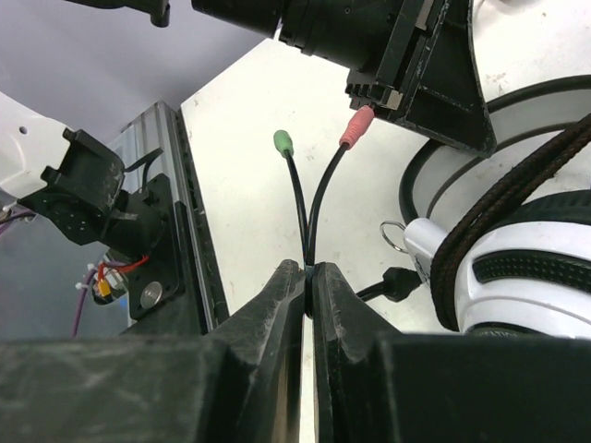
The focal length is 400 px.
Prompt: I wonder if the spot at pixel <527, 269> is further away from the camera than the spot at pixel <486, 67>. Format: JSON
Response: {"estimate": false}

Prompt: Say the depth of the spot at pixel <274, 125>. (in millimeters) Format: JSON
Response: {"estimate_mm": 490}

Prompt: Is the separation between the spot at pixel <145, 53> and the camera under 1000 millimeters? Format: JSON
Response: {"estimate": true}

